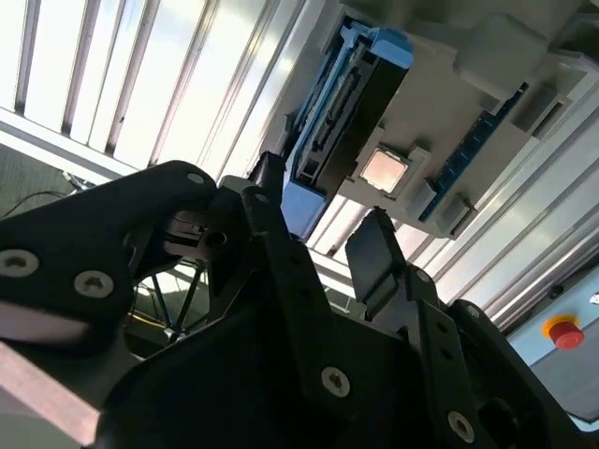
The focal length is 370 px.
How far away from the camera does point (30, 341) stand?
0.060 m

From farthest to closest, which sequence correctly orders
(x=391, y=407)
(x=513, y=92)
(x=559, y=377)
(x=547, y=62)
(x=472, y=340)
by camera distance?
(x=559, y=377), (x=547, y=62), (x=513, y=92), (x=472, y=340), (x=391, y=407)

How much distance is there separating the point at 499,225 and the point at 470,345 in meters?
0.313

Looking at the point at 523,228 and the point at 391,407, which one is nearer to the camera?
the point at 391,407

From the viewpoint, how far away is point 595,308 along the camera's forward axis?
38.6 cm

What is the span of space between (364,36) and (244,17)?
0.499 ft

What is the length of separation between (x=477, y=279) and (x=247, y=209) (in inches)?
15.17

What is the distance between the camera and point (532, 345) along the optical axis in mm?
419

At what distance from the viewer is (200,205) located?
10.0cm

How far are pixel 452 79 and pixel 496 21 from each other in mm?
149

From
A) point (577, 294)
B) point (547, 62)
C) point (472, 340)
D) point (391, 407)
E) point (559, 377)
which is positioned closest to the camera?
point (391, 407)

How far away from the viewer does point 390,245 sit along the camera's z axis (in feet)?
0.424

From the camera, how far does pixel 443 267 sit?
0.406 metres

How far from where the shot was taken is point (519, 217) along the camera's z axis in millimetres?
371

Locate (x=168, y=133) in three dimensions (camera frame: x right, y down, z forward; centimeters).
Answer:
(-11.6, -8.1, 33.4)

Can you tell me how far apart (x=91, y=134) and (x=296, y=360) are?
346 millimetres

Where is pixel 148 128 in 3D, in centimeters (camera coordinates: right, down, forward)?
(-13.4, -8.5, 33.2)

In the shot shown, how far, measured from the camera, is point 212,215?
0.332 feet

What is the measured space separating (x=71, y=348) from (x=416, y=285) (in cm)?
8.8

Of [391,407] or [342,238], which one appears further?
[342,238]

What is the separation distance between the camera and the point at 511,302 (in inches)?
17.00

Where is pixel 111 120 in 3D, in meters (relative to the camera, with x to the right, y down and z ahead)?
(-0.166, -0.092, 0.329)

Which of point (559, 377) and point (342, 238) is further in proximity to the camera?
point (559, 377)
